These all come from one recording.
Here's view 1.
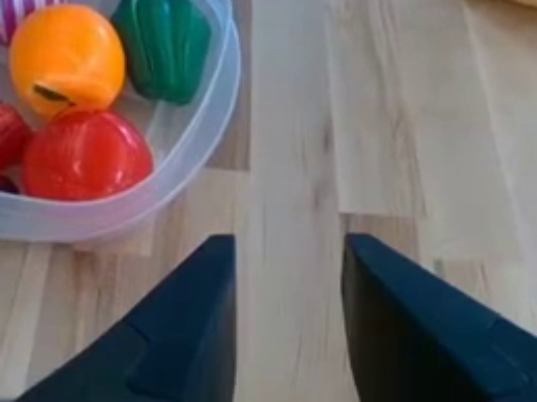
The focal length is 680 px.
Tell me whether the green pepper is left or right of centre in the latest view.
left
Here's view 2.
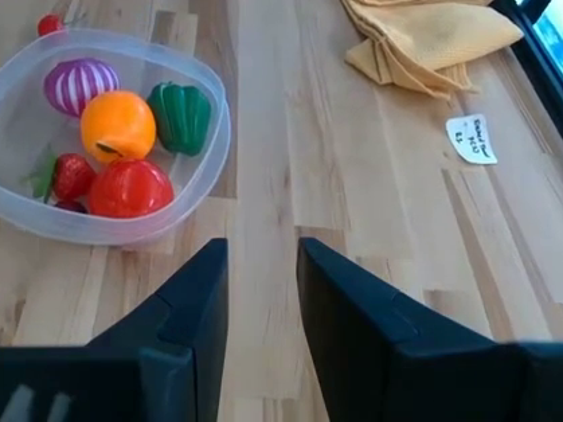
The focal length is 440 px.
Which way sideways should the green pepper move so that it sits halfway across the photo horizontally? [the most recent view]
right
